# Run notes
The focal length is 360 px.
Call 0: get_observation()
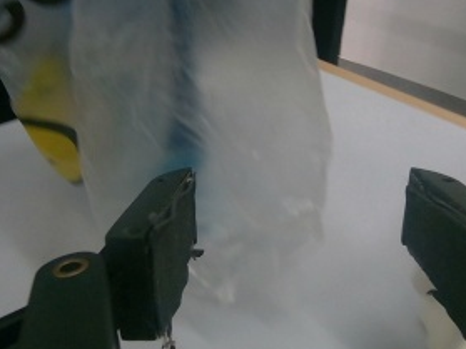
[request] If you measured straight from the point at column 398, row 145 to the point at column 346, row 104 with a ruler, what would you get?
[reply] 95mm
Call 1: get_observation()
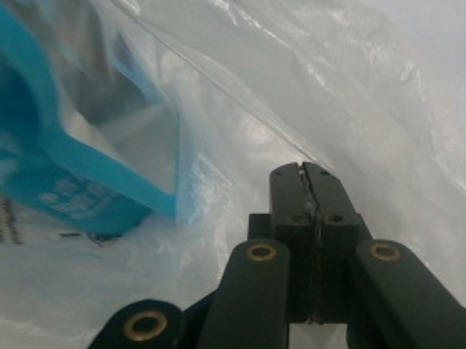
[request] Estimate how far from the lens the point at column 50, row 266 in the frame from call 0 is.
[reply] 69mm
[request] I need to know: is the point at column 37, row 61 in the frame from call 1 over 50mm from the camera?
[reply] Yes
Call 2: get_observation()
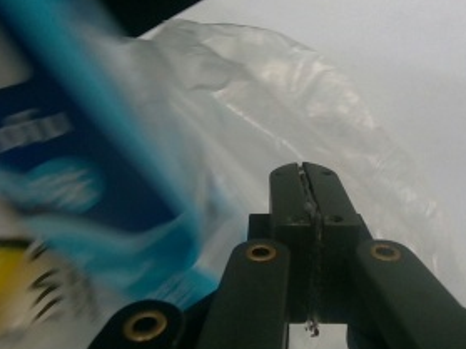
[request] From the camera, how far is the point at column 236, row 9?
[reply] 343mm
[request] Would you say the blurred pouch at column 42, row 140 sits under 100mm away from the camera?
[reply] Yes
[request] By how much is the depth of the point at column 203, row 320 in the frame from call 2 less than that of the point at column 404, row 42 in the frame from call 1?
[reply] 69mm
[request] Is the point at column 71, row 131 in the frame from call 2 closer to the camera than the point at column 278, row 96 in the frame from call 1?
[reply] Yes
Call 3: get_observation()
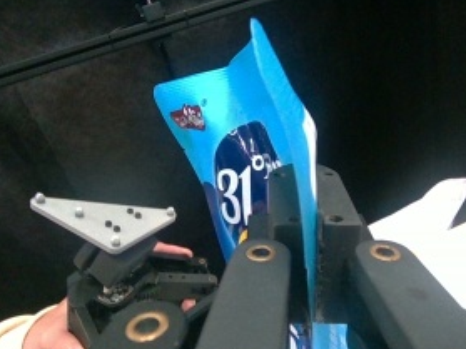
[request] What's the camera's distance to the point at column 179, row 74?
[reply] 1037mm
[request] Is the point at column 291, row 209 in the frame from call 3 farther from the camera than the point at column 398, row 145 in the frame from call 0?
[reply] No
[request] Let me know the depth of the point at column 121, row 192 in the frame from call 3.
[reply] 1109mm
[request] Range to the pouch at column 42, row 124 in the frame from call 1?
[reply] 80mm
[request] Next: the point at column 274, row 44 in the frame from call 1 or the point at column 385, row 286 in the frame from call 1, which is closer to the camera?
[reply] The point at column 385, row 286 in the frame from call 1
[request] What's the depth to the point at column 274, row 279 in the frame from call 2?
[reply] 64mm
